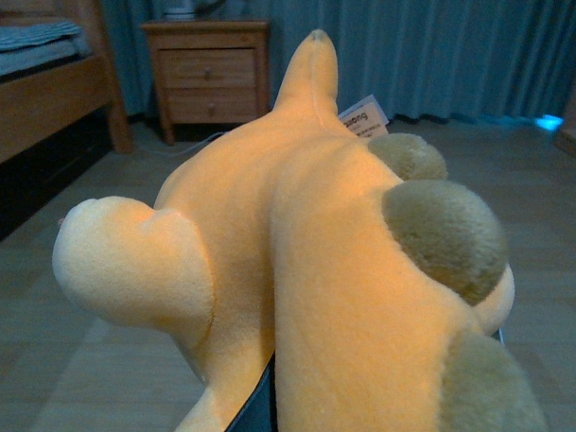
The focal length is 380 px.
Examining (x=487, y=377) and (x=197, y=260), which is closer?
(x=487, y=377)

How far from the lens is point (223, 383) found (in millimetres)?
115

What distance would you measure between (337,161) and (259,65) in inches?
58.94

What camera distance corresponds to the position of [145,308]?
11.4 cm

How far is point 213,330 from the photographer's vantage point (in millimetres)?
117

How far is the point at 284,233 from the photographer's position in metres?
0.08

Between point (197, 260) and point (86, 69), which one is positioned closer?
point (197, 260)

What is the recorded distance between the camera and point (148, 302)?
0.11 m

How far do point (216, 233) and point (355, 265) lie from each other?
60 millimetres

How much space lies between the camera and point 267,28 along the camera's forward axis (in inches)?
55.55

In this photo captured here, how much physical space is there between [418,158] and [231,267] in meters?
0.06

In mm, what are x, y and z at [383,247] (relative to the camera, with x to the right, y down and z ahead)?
(16, 5, 62)

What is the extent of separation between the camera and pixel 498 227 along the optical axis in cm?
6.2

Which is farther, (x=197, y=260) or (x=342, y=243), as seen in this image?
(x=197, y=260)

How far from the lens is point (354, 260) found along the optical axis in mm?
63

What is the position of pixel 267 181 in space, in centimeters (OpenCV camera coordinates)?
(-0.6, -1.0, 10.4)

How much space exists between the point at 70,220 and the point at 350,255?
0.324 ft

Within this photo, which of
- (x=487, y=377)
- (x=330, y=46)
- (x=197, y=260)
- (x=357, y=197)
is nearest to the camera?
(x=487, y=377)

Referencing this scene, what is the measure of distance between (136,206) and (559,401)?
805 millimetres

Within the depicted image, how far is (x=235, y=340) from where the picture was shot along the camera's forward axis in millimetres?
114

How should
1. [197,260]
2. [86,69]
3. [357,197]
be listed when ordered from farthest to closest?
[86,69], [197,260], [357,197]

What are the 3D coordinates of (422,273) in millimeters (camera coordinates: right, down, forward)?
(22, 9, 60)
